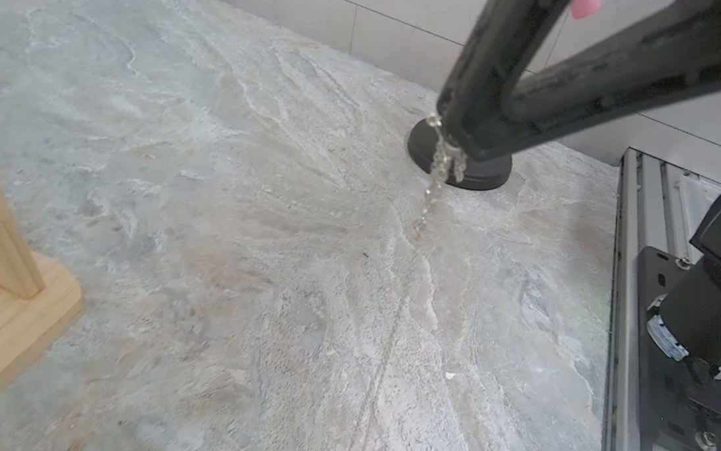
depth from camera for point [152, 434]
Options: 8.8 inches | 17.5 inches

8.8 inches

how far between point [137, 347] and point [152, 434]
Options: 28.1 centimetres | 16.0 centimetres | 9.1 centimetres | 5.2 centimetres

5.2 centimetres

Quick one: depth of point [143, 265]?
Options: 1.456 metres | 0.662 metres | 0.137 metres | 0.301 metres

0.301 metres

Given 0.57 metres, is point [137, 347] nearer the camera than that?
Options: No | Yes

Yes

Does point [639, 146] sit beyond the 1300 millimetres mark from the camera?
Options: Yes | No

No

